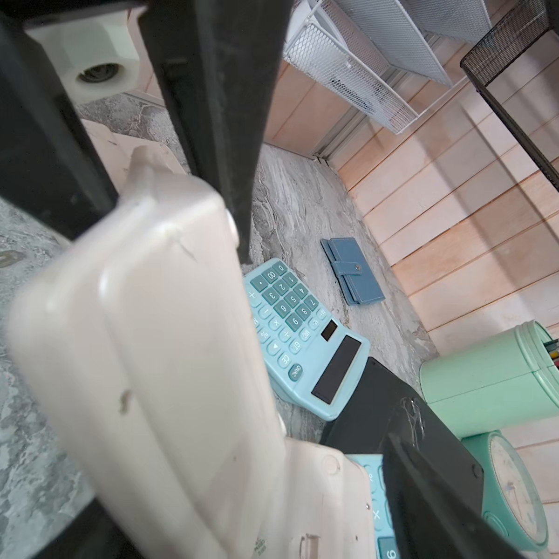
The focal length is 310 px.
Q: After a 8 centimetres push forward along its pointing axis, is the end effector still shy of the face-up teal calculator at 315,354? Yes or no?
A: yes
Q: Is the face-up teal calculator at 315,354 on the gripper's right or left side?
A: right
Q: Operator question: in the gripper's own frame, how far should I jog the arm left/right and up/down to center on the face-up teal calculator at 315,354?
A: right 3.3 centimetres / down 11.7 centimetres
